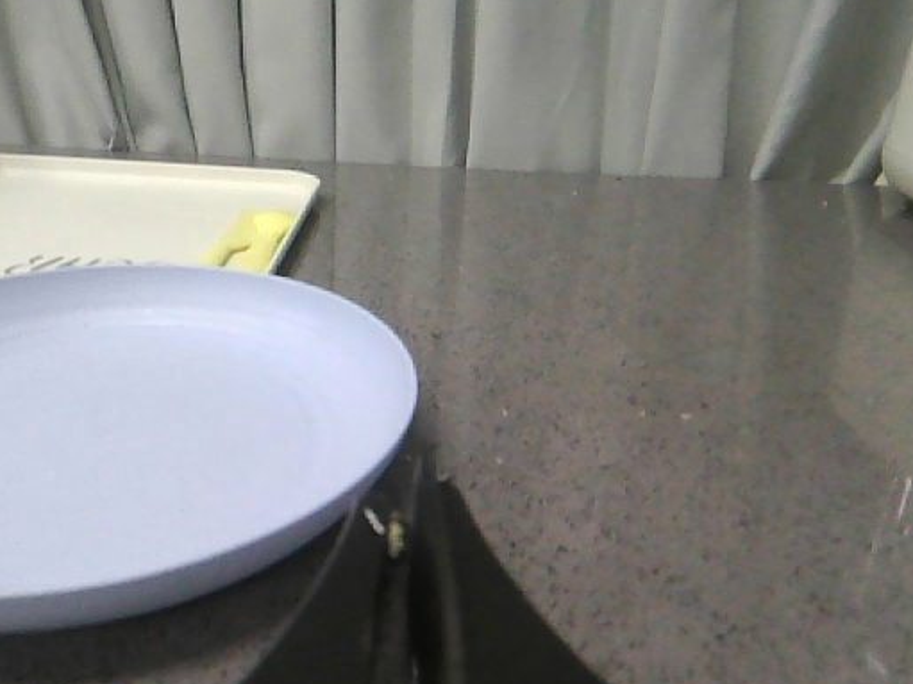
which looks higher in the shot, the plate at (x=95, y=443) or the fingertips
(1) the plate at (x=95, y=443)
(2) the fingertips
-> 1
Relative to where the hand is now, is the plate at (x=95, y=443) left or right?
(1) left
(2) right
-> 1
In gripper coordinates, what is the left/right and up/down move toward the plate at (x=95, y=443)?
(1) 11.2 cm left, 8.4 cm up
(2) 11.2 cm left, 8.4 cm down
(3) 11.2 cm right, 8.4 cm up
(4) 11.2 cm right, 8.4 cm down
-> 2
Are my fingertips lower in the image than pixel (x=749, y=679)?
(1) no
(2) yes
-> 1
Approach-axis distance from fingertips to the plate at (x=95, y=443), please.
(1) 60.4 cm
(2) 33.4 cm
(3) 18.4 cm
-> 3
